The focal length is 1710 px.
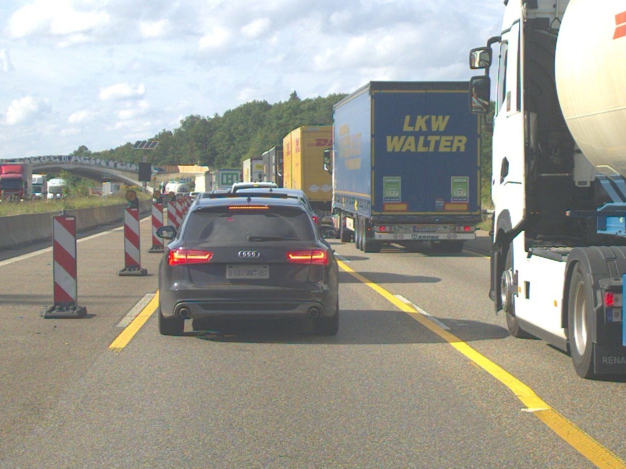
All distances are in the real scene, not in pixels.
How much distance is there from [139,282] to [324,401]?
15.3m

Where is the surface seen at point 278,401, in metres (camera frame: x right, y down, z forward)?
(-0.25, 1.20, 12.38)

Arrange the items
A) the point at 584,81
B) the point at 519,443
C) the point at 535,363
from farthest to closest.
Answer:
the point at 535,363 > the point at 584,81 > the point at 519,443

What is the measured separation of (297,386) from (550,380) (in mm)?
2134

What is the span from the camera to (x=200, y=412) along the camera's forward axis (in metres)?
11.6

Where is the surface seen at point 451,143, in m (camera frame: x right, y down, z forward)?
(3.17, -2.08, 39.35)

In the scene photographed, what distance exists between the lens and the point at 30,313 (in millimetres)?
20314

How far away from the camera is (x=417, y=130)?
129ft

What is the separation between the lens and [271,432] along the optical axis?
10877mm

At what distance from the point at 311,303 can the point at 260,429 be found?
229 inches

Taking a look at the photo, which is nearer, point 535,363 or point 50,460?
point 50,460

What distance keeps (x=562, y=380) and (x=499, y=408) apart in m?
1.87

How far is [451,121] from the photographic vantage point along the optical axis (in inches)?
1548

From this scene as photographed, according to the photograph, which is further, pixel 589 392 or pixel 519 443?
pixel 589 392

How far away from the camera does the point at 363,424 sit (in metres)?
11.2

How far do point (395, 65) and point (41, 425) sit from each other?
28842mm

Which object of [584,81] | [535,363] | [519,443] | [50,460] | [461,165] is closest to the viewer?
[50,460]

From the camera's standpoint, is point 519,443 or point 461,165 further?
point 461,165

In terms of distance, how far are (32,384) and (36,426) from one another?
7.16 feet

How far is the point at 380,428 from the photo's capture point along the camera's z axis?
11.0 metres

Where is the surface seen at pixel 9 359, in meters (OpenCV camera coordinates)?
(-2.71, 1.11, 15.24)

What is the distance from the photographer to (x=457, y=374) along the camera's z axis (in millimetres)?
14280

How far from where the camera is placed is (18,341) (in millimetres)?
16883
